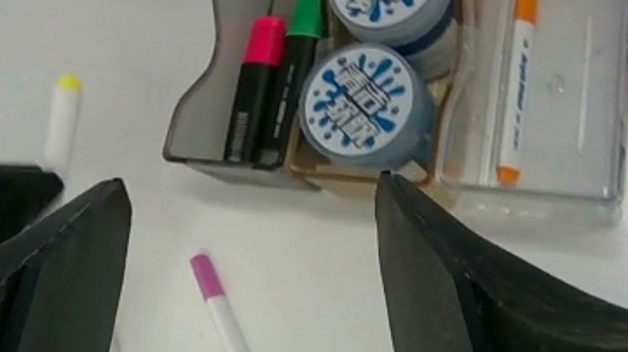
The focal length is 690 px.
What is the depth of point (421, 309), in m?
0.102
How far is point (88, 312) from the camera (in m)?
0.116
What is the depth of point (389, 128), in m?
0.334
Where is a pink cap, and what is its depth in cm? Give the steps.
Position in the image: (266, 35)
Opposite edges: (262, 64), (269, 15)
Size in pixels = √((269 - 262)² + (64 - 15)²) = 49 px
True size ≈ 3.4 cm
Distance = focal length · true size / size in pixels = 690 · 3.4 / 49 = 47.9 cm
